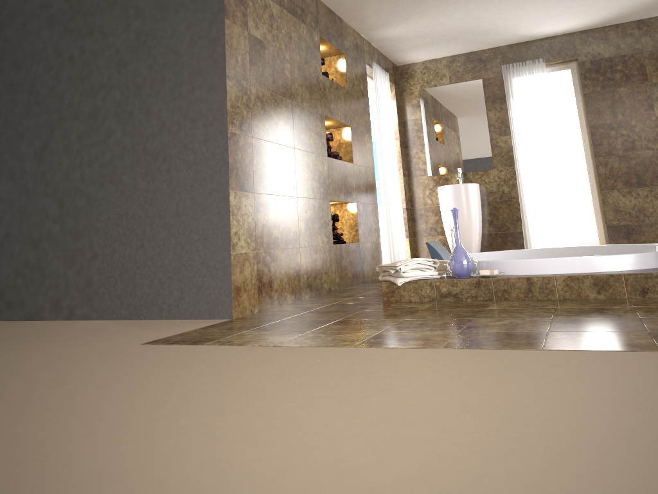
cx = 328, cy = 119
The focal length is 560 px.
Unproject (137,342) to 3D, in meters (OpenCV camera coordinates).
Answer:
(-0.86, 1.01, 2.51)

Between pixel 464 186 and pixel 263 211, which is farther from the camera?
pixel 464 186

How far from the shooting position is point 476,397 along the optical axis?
133 cm

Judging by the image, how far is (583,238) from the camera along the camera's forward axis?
8157mm

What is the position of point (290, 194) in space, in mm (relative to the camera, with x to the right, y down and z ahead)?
(-274, 532, 3920)

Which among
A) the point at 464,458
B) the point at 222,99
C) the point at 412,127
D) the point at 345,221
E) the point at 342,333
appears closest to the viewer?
the point at 464,458

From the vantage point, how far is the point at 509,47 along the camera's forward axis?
6.51 m

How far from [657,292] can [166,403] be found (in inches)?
98.4

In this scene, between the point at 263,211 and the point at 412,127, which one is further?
the point at 412,127

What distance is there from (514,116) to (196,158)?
416cm

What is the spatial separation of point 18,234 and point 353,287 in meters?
2.54

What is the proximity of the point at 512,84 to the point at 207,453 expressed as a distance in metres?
5.92

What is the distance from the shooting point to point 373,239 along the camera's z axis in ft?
17.5

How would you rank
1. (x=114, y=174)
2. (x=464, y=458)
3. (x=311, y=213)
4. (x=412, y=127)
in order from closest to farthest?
(x=464, y=458) < (x=114, y=174) < (x=311, y=213) < (x=412, y=127)

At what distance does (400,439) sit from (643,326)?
1434 mm

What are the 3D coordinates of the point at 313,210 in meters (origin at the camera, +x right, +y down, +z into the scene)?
(-0.12, 0.69, 4.22)

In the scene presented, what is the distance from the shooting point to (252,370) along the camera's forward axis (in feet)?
5.87

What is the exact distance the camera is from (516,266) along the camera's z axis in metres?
3.25

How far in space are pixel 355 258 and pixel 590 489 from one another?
13.3 ft

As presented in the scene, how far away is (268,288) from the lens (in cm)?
347

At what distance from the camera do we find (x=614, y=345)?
5.85 ft

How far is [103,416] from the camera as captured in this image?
54.5 inches
